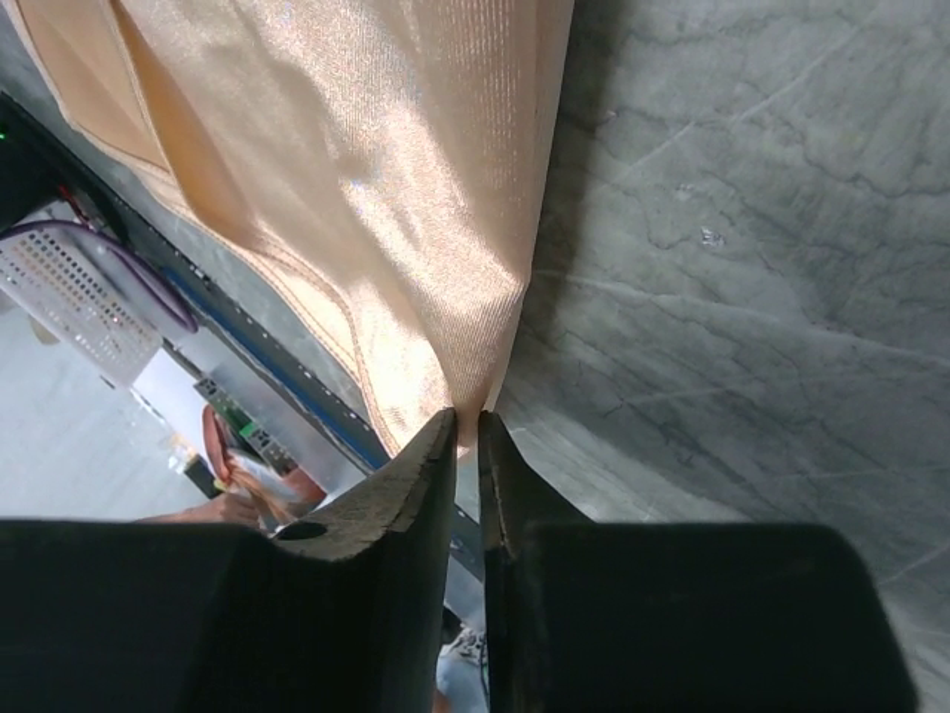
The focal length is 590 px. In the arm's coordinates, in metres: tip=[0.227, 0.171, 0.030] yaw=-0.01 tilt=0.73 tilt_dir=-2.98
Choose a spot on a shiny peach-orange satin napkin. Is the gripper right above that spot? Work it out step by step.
Shiny peach-orange satin napkin: pixel (358, 144)
Where the gripper would land: (485, 405)
Error right in the image: about -0.043 m
Error up in the image: about 0.055 m
Image right, in the arm's axes = (cos(yaw), sin(yaw)) = (cos(-0.01), sin(-0.01)) = (1.000, -0.010)
Image up, in the arm's axes = (-sin(yaw), cos(yaw)) = (0.010, 1.000)
Move = error right * image right + error up * image up = -0.043 * (1.000, -0.010) + 0.055 * (0.010, 1.000) = (-0.042, 0.055) m
Goal = tip + move = (0.227, 0.171) + (-0.042, 0.055) = (0.185, 0.226) m
Length of the move = sqrt((-0.042)^2 + 0.055^2) = 0.069 m
Lined up (within 0.02 m)? 0.069 >= 0.02, so no
